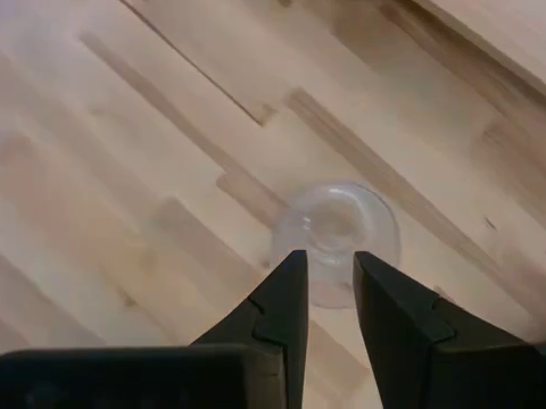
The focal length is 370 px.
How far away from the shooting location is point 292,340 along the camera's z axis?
0.063m

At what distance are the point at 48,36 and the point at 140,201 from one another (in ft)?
0.480

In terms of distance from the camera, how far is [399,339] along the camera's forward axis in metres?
0.072

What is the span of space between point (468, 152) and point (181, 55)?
0.232 metres

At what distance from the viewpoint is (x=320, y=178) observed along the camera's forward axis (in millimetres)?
285

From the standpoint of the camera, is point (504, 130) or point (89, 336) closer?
point (504, 130)

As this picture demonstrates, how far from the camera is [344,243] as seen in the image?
0.288 m

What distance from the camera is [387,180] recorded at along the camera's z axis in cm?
27.9

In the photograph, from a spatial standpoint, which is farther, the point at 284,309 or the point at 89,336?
the point at 89,336

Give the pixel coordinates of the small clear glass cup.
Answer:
(334, 241)

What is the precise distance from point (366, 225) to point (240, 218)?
99 millimetres

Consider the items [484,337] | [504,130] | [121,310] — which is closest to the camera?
[484,337]

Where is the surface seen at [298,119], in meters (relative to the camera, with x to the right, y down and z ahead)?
(0.020, -0.065, 0.283)

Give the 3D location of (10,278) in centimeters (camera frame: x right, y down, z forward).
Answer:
(-21.8, 6.2, 32.7)

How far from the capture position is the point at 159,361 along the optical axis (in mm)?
35

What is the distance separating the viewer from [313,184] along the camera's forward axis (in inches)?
11.28

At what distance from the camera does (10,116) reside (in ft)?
1.025

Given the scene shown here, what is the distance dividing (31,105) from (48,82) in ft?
0.076
